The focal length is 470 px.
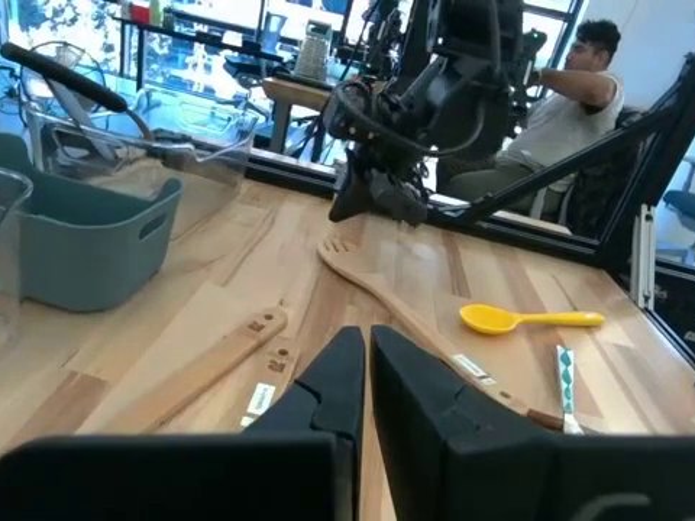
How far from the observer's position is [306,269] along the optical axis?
500mm

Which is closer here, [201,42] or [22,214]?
[22,214]

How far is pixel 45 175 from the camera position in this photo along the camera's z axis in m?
0.436

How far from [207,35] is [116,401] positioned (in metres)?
4.198

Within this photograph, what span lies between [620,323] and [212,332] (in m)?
0.472

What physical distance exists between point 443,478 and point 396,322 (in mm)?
389

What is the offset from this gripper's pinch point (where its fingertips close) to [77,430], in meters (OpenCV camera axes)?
(-0.158, 0.076, 0.147)

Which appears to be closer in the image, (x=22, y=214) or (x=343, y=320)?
(x=22, y=214)

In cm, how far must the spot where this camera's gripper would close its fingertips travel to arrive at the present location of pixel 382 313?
34.7

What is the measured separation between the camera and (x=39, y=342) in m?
0.309

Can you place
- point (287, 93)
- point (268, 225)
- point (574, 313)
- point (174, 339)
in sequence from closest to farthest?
point (174, 339), point (574, 313), point (268, 225), point (287, 93)

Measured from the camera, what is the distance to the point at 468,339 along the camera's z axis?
0.447 metres

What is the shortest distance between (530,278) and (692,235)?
12.481 feet

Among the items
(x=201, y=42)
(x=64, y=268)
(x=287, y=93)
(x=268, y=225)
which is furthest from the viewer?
(x=201, y=42)

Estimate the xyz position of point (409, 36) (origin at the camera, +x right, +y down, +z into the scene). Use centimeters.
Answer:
(7.8, -28.5, 60.4)

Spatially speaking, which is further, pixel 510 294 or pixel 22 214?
pixel 510 294

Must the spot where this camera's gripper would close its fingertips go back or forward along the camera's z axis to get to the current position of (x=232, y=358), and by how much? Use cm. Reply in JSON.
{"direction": "forward", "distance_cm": 22.4}

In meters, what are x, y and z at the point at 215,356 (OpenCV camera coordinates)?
(-0.095, 0.069, 0.332)

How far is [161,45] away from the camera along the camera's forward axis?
3.968 m

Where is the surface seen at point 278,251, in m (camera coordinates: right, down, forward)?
(-0.078, -0.010, 0.526)

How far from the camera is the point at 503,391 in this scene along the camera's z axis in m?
0.375

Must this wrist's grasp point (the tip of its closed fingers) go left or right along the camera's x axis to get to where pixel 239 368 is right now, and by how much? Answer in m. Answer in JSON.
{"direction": "left", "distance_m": 0.083}

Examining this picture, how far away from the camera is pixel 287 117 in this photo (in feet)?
6.661

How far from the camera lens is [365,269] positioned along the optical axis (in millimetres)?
533

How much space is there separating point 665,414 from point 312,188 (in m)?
0.519

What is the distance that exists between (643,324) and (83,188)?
64.1 centimetres

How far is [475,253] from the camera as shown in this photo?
0.659 metres
